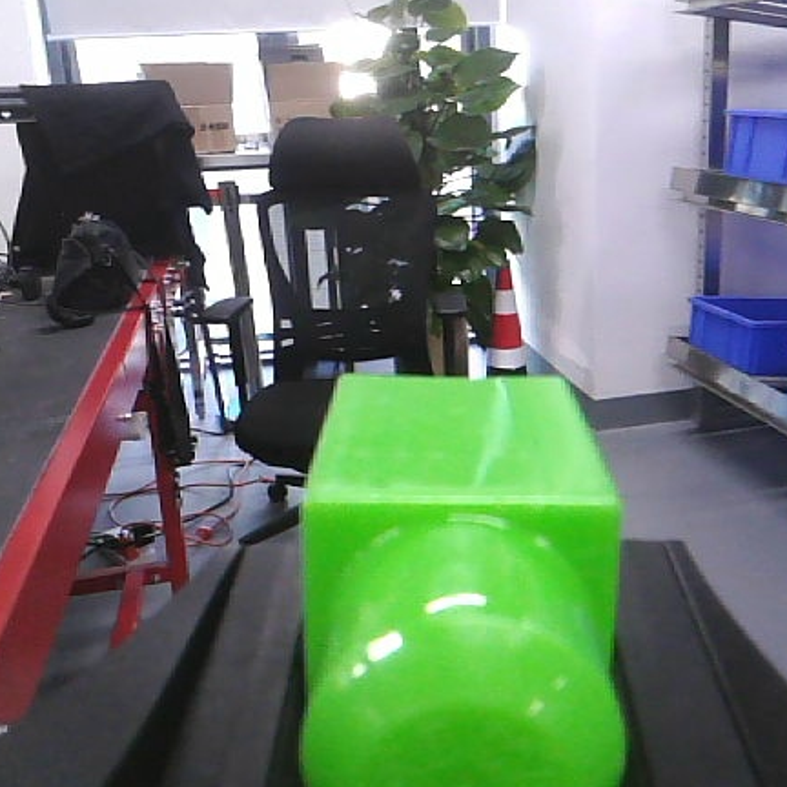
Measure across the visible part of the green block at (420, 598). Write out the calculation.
Physical size ≈ 3.0 cm
Edge pixels: (303, 598), (616, 598)
Size in pixels = 616 - 303 = 313 px
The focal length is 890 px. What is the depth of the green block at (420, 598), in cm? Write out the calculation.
Distance from the camera = focal length * physical size / size in pixels = 890 * 3.0 / 313 = 8.5 cm
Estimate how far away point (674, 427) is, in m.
2.86
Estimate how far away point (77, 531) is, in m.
1.04
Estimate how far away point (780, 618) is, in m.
1.91
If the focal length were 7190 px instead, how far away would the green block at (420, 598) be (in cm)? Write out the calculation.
Distance from the camera = focal length * physical size / size in pixels = 7190 * 3.0 / 313 = 68.9 cm
